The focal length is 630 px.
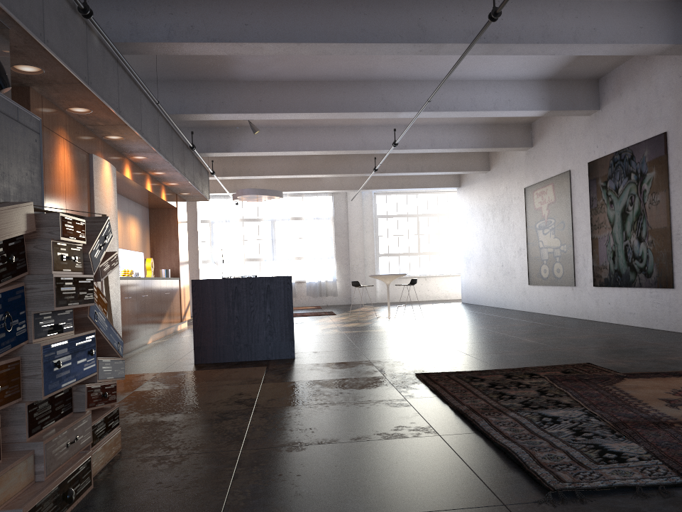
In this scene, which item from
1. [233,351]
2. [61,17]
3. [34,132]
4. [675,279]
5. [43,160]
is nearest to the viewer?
[34,132]

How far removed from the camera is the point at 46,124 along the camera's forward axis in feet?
19.9

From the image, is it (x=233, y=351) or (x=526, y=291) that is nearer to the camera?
(x=233, y=351)

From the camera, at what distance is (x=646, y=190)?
8.83 metres

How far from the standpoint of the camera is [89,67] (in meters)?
5.82

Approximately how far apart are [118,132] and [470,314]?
330 inches

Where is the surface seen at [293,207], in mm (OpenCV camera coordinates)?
(-1590, -1617, 21223)

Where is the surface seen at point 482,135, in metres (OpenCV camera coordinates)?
(2.92, -2.48, 12.95)

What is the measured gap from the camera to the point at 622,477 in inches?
101

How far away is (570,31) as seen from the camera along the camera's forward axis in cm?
711

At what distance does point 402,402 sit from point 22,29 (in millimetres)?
3708

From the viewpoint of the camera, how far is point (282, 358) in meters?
7.29

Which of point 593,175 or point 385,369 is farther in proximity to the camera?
point 593,175

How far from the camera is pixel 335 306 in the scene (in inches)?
792

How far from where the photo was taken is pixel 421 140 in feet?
42.2

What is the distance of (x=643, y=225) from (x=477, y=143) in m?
4.69

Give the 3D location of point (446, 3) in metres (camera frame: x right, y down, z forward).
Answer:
(1.18, -2.81, 7.01)

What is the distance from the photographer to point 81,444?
2.93 metres

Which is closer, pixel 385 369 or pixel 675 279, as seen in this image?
pixel 385 369

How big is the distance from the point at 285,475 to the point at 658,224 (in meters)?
7.44

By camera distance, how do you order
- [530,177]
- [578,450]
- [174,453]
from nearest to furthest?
1. [578,450]
2. [174,453]
3. [530,177]

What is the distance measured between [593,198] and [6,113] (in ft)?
29.4

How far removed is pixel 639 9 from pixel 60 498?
7549mm
